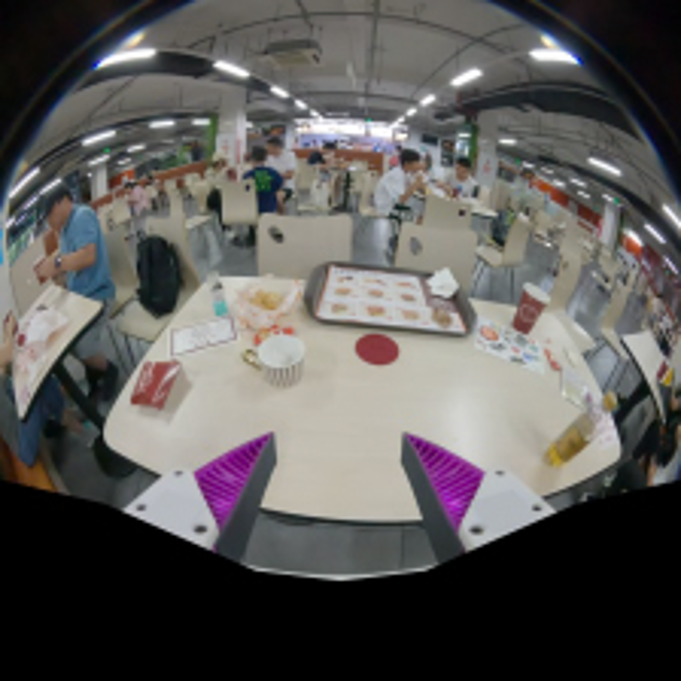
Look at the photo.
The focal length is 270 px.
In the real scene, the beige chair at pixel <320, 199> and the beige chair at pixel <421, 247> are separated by 203.8 centimeters, point to point.
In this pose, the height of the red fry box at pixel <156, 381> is 4.3 centimeters.
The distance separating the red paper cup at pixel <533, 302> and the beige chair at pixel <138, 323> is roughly 160.6 centimeters.
